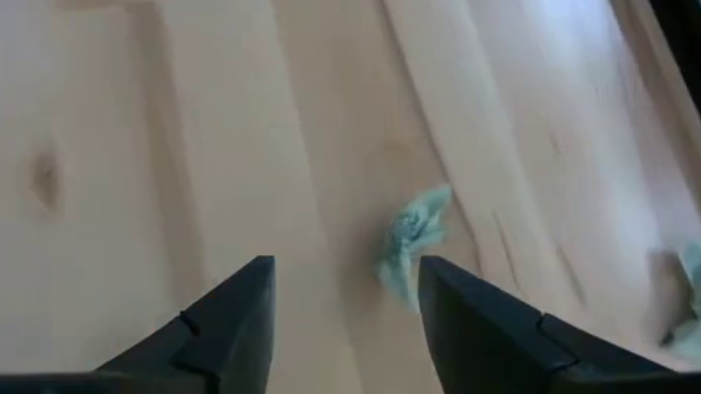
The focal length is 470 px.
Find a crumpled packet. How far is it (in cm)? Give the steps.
Position in the image: (410, 244)
Opposite edges: (394, 294), (431, 189)
Apparent span = sqrt((431 - 394)**2 + (294 - 189)**2) = 111 px
True span ~ 4.2 cm
Distance from the camera = focal length * true span / apparent span = 470 * 4.2 / 111 = 17.8 cm
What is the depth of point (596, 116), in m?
0.202
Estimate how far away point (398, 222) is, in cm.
16.7
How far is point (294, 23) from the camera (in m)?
0.190
